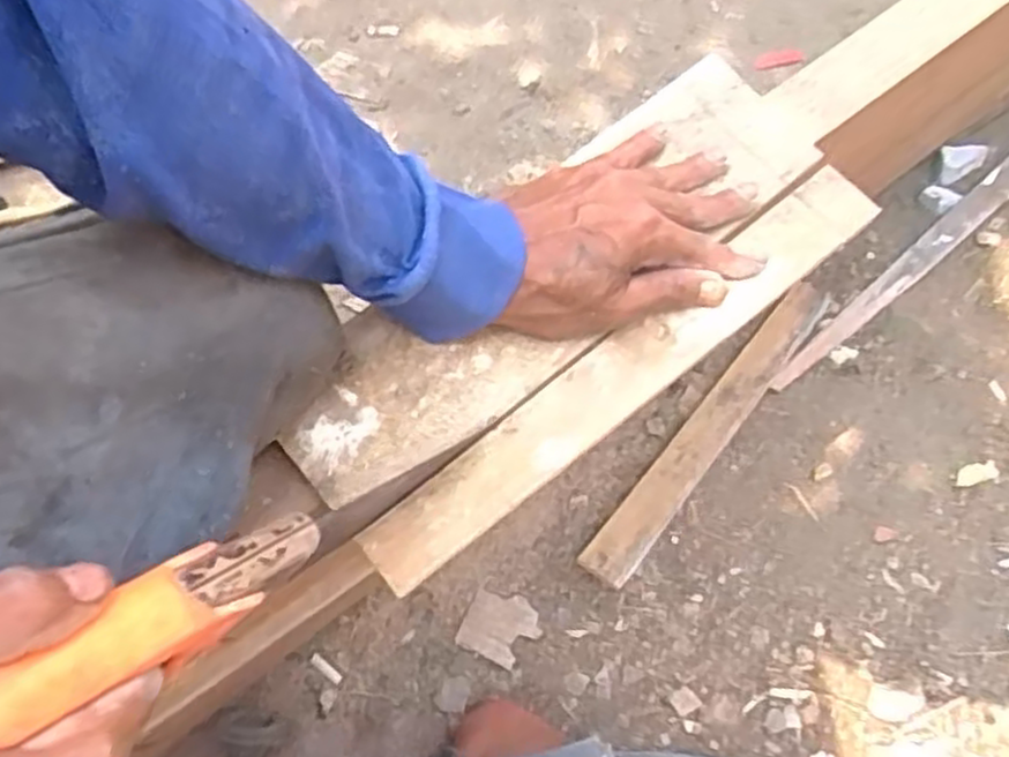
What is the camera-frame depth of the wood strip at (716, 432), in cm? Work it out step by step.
Opposite edges: (819, 294), (595, 578)
Actual size parallel to the image plane ≈ 31.8 cm
Apparent size = sqrt((819 - 595)^2 + (578 - 294)^2) = 362 px
Focal length ≈ 890 px
Depth = focal length * actual size / apparent size = 890 * 31.8 / 362 = 78.2 cm
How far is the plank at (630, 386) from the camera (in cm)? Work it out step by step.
Opposite edges: (376, 570), (854, 188)
Actual size parallel to the image plane ≈ 32.7 cm
Apparent size = sqrt((854 - 376)^2 + (570 - 188)^2) = 612 px
Depth = focal length * actual size / apparent size = 890 * 32.7 / 612 = 47.6 cm
